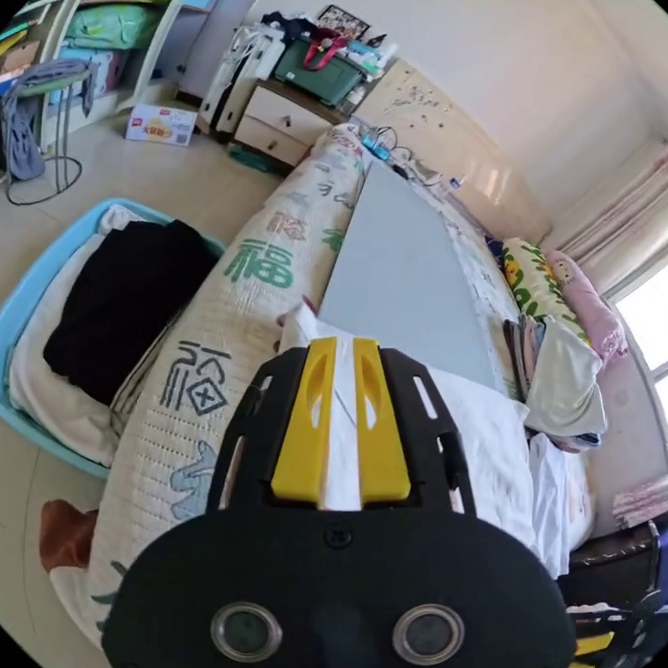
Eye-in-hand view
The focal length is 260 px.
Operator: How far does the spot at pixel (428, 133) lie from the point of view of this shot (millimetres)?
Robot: 1478 mm
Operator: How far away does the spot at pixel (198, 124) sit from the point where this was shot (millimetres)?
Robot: 1132 mm
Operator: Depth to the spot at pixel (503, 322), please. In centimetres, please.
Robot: 82.2 cm
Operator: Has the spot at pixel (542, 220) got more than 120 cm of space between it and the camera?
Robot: Yep
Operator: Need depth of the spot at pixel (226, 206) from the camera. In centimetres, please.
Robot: 108.5 cm
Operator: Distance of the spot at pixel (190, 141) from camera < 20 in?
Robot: Nope
